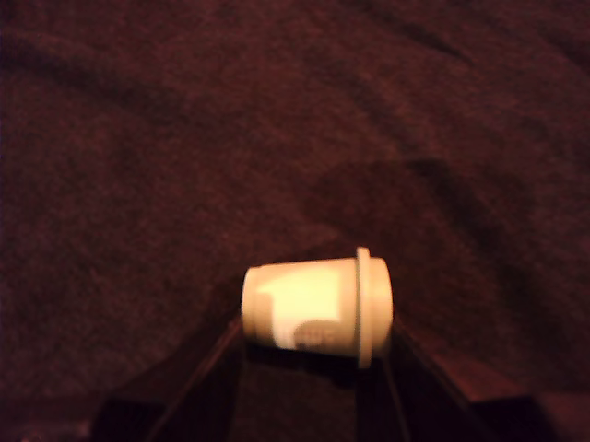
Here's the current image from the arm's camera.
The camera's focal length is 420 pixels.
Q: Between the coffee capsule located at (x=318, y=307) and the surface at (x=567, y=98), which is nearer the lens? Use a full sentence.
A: Of the coffee capsule located at (x=318, y=307) and the surface at (x=567, y=98), the one nearer the lens is the coffee capsule located at (x=318, y=307).
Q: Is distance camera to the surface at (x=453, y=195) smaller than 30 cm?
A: Yes.
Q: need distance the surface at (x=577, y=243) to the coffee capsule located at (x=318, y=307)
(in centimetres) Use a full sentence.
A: The real-world distance between the surface at (x=577, y=243) and the coffee capsule located at (x=318, y=307) is approximately 13.2 cm.
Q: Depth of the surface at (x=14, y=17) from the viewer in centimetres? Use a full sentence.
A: Relative to the camera, the surface at (x=14, y=17) sits at a depth of 23.5 cm.
